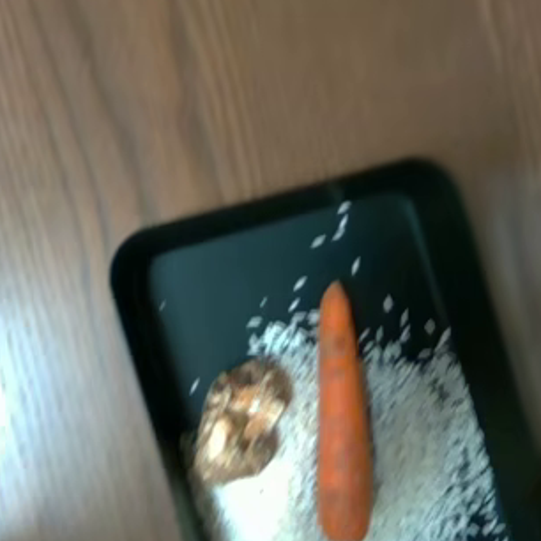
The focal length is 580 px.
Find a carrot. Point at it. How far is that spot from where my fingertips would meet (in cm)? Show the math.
Where the fingertips would meet: pixel (257, 481), depth ≈ 9.5 cm
Carrot: pixel (343, 490), depth ≈ 29.4 cm
Ahead = object depth - fingertip depth = 29.4 - 9.5 = 19.9 cm
Right of the fingertips ≈ 4.2 cm
Down from the fingertips ≈ 7.5 cm
Distance = sqrt(ahead^2 + right^2 + down^2) = sqrt(19.9^2 + 4.2^2 + 7.5^2) = 21.7 cm
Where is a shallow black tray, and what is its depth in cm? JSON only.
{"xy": [202, 266], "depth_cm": 31.6}
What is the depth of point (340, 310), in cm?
31.6
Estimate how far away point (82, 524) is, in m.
0.300
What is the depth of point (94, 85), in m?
0.314
